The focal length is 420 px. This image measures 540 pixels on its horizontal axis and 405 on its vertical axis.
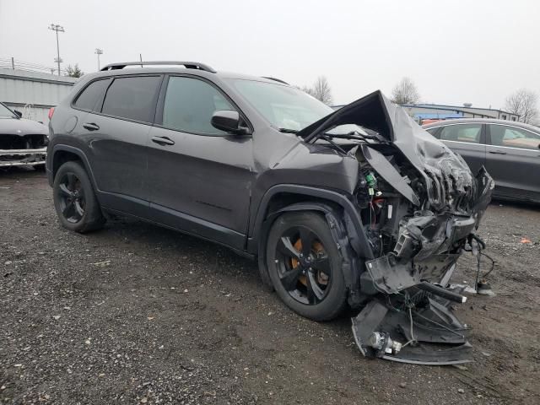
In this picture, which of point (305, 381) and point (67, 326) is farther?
point (67, 326)

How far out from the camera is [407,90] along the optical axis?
75375mm

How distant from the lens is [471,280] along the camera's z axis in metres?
4.02

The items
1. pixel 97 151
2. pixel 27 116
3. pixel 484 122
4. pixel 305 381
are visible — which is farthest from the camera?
pixel 27 116

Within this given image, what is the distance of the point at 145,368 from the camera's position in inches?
96.4

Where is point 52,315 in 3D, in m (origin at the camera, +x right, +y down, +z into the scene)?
(-1.56, 0.81, 3.00)

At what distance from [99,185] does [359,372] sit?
3287mm

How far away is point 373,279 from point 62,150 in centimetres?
393

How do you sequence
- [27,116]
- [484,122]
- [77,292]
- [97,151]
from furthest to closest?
1. [27,116]
2. [484,122]
3. [97,151]
4. [77,292]

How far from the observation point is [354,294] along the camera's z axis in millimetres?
2730

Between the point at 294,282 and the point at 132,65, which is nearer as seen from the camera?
the point at 294,282

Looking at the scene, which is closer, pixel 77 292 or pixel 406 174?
pixel 406 174

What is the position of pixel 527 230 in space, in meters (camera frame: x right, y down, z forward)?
(3.72, 0.41, 6.04)

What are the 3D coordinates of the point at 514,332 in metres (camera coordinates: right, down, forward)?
(1.78, 0.95, 3.05)

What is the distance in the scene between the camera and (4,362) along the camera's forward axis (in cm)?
244

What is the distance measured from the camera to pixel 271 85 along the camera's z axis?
13.6 ft

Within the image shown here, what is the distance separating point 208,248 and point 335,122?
7.04 feet

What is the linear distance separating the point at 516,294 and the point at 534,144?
15.4 ft

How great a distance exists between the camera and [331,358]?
8.64 feet

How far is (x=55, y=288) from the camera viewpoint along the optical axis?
343 cm

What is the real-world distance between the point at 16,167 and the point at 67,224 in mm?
6051

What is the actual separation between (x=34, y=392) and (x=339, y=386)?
64.5 inches

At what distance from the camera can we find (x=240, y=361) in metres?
2.55
